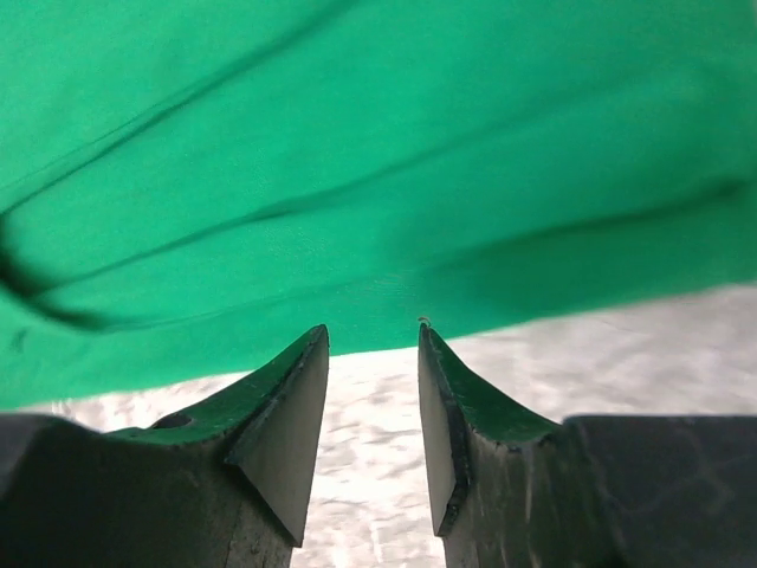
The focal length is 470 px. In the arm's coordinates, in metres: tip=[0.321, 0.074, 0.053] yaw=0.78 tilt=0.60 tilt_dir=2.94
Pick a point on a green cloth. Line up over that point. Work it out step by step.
Green cloth: at (234, 174)
Where the gripper would land: (412, 290)
Error right in the image ≈ -0.077 m
Error up in the image ≈ 0.042 m
Image right, in the arm's axes = (cos(yaw), sin(yaw)) = (cos(0.78), sin(0.78)) = (0.711, 0.703)
Image up, in the arm's axes = (-sin(yaw), cos(yaw)) = (-0.703, 0.711)
Move = error right × image right + error up × image up = -0.077 × (0.711, 0.703) + 0.042 × (-0.703, 0.711) = (-0.084, -0.024) m
Target = tip + move = (0.321, 0.074) + (-0.084, -0.024) = (0.237, 0.050) m
Distance to move = √((-0.084)² + (-0.024)²) = 0.087 m
Already lined up (within 0.02 m)? 0.087 ≥ 0.02, so no
